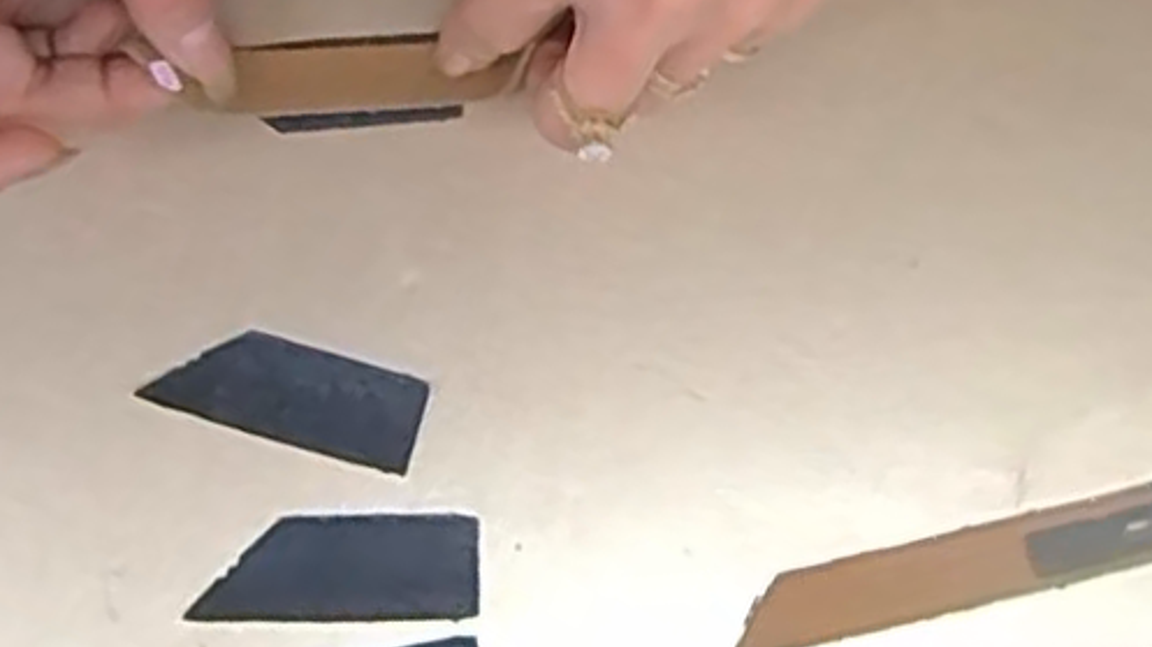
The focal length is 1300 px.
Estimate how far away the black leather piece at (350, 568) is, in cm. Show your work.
Edge pixels: (185, 612), (478, 609)
Real span ≈ 6.8 cm
Span in pixels = √((478 − 185)² + (612 − 609)²) = 293 px
Depth = focal length × real span ÷ span in pixels = 1300 × 6.8 ÷ 293 = 30.2 cm
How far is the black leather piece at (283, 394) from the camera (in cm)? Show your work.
Edge pixels: (140, 387), (410, 465)
Real span ≈ 6.7 cm
Span in pixels = √((410 − 140)² + (465 − 387)²) = 281 px
Depth = focal length × real span ÷ span in pixels = 1300 × 6.7 ÷ 281 = 31.0 cm
